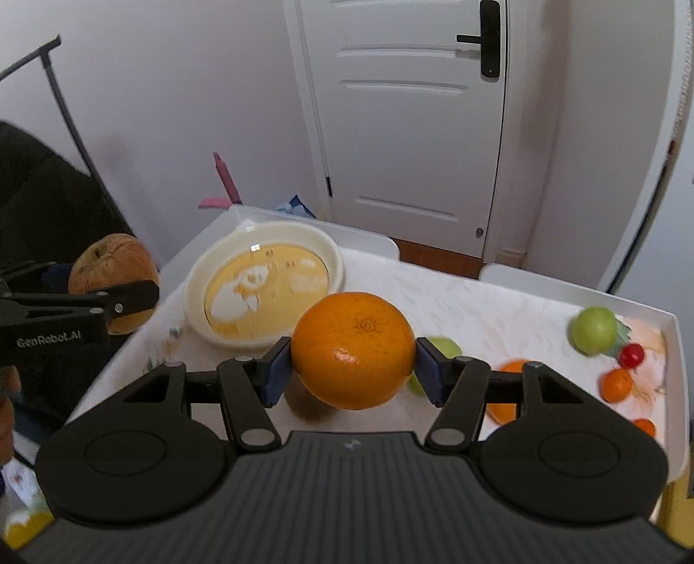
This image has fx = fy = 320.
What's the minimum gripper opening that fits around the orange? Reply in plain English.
I'd say 50 mm.
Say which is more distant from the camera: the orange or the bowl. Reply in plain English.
The bowl is the more distant one.
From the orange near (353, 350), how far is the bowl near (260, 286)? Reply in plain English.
Looks like 303 mm.
